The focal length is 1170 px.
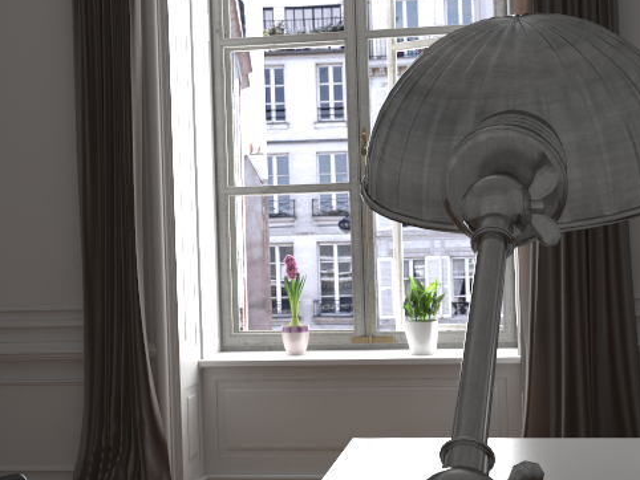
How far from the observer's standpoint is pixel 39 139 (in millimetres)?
5251

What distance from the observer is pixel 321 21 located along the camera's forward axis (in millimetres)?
8579

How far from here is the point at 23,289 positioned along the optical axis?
528 cm

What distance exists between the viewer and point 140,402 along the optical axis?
5031 mm

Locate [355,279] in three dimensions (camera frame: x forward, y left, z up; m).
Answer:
(5.69, -0.17, -0.19)

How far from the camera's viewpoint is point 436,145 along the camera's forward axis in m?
0.71

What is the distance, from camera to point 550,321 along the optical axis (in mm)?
4761

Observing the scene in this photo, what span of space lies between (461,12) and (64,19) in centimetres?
393

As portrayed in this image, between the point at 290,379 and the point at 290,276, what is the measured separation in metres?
0.49

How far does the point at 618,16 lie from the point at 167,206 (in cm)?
206

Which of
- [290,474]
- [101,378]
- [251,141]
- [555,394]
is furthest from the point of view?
[251,141]

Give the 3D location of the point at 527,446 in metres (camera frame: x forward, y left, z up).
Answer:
(2.87, -0.51, -0.50)

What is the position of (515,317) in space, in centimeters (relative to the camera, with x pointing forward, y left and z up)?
(558, -93, -37)

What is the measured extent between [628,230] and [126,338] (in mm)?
2163

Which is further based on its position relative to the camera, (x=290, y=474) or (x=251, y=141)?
(x=251, y=141)

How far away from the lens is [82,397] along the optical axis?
206 inches

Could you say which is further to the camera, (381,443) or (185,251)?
(185,251)

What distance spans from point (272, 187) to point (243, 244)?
2.88 metres

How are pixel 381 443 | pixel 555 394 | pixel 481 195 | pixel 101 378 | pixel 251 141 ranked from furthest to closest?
pixel 251 141, pixel 101 378, pixel 555 394, pixel 381 443, pixel 481 195

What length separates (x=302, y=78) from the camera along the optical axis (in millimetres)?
8598

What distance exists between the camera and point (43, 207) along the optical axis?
17.2 feet

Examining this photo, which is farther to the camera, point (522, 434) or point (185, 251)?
point (185, 251)

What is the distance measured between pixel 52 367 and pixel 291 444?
1.14 m
